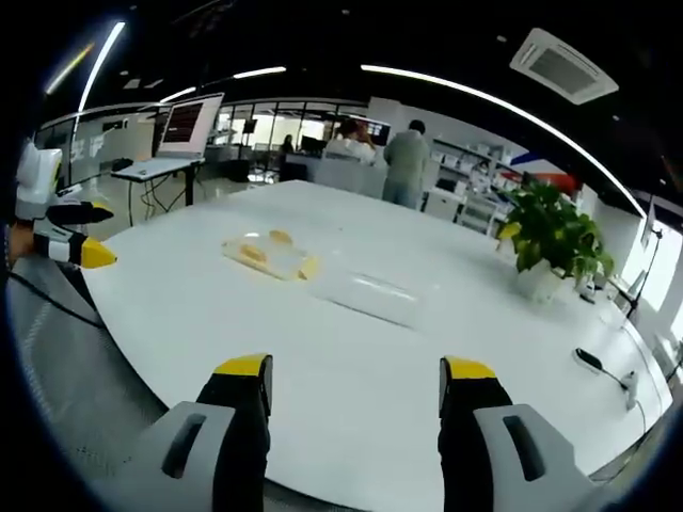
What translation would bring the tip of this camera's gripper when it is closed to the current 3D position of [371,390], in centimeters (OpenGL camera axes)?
(1.3, -9.2, -9.5)

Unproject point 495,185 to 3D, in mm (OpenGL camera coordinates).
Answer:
(3670, 1892, -4649)

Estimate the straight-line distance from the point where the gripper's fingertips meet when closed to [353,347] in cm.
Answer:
16.3

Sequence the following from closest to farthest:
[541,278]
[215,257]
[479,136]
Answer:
[215,257]
[541,278]
[479,136]

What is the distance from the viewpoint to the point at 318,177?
1547 millimetres

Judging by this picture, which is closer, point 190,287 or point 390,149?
point 190,287

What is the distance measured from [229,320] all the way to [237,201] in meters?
0.599

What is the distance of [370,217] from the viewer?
83.7cm

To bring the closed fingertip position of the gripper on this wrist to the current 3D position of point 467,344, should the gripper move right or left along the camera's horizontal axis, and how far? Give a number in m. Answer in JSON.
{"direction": "right", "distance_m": 0.180}

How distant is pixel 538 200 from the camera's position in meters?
0.433

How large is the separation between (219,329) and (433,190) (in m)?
3.241

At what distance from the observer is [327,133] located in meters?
5.272

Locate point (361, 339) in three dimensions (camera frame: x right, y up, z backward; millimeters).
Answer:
(14, -109, -294)

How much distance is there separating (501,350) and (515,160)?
6.324 metres

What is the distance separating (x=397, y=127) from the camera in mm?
5050

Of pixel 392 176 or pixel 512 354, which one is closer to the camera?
pixel 512 354

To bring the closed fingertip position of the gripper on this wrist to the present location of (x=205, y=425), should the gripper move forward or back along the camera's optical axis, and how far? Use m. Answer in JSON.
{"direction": "back", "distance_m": 0.082}

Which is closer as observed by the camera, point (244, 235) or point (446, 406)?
point (446, 406)

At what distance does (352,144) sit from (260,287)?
7.493 feet

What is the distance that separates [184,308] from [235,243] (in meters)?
0.216

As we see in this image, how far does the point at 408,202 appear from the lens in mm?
2446

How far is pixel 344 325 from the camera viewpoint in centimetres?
31.2

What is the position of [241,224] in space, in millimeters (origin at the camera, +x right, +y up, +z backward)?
(-291, 94, -551)

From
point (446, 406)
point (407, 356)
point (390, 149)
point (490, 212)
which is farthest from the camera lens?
point (490, 212)

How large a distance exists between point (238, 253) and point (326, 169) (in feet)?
4.176

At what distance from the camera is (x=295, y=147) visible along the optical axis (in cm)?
524.5

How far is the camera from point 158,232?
0.417 metres
